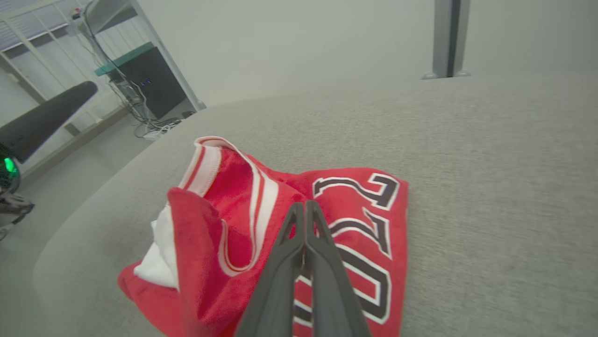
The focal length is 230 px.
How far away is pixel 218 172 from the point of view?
21.4 centimetres

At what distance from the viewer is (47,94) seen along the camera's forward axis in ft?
6.257

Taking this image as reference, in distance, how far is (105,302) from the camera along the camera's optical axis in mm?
225

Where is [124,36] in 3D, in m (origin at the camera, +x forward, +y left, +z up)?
(1.744, 1.351, 1.175)

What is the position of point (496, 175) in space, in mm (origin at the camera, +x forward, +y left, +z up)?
(170, -151, 9)

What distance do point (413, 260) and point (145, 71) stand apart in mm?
2163

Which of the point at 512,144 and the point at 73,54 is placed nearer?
the point at 512,144

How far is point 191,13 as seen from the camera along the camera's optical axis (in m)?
0.787

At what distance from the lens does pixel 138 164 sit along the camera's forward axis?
0.454 metres

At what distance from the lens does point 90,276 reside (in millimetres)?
259

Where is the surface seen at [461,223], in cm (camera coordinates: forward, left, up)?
(15.5, -11.2, -2.5)

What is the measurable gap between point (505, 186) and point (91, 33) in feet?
6.589

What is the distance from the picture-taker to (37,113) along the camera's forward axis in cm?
16.6

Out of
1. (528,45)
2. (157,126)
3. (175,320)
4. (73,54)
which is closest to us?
(175,320)

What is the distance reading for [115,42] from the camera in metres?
1.741

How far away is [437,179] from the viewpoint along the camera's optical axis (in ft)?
0.601

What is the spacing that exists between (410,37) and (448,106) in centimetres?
42.8

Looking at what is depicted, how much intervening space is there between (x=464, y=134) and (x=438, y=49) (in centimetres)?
48.3

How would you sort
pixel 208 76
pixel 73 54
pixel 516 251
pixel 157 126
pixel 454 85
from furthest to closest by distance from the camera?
pixel 73 54, pixel 157 126, pixel 208 76, pixel 454 85, pixel 516 251

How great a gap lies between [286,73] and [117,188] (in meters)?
0.618

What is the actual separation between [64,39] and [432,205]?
3079mm

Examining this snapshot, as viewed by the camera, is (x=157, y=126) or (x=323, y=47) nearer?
(x=323, y=47)

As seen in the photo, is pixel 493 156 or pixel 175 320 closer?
pixel 175 320
